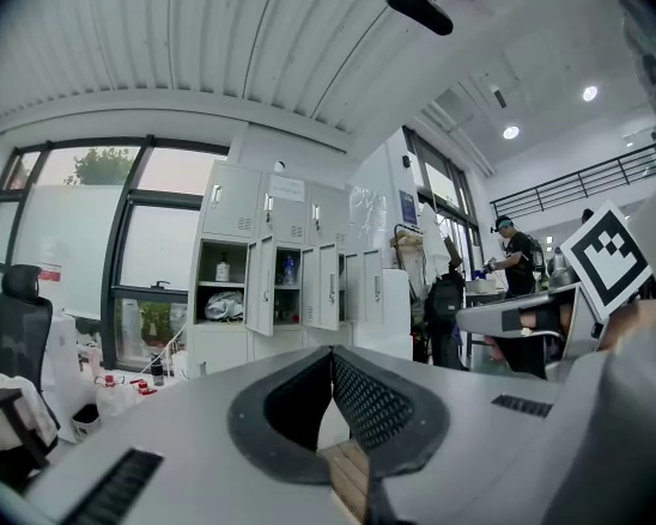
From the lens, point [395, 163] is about 2.4 m away.
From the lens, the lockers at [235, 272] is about 1.1 m away.
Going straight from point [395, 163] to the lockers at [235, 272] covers 2.6 m.
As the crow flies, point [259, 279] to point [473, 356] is 2.5 m.
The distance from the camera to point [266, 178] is 1.0 m.
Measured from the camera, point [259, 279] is 0.8 m away.
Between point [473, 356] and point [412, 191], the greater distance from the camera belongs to point [412, 191].
